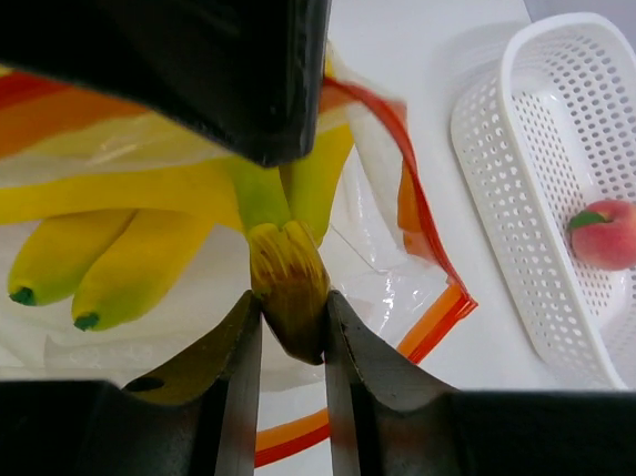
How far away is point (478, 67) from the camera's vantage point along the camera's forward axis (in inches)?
18.52

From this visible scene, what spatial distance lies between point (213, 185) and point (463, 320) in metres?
0.316

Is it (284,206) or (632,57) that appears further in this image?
(632,57)

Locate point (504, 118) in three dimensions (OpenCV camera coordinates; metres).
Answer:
(0.149, -0.096, 0.350)

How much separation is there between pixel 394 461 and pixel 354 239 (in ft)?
0.998

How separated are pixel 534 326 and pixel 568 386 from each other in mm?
99

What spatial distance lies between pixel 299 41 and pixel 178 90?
0.070 ft

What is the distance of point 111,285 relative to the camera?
196 mm

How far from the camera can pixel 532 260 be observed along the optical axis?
15.28 inches

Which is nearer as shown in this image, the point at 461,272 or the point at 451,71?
the point at 461,272

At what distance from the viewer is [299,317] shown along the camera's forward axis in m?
0.129

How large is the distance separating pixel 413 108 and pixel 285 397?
0.283 m

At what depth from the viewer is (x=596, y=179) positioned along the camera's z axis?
0.521m

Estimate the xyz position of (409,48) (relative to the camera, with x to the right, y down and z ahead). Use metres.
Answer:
(0.088, -0.184, 0.424)

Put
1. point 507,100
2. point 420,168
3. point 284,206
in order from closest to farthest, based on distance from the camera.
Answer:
point 284,206, point 507,100, point 420,168

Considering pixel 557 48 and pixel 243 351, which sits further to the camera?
pixel 557 48

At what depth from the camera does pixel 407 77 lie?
417 mm

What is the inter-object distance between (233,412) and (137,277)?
0.472 feet

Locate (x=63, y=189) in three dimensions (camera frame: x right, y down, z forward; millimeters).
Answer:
(-102, -20, 171)

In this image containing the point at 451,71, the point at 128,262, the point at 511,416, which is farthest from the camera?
the point at 451,71

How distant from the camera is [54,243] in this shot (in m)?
0.194

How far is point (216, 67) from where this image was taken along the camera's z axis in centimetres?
6.0

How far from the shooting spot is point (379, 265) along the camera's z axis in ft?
1.202
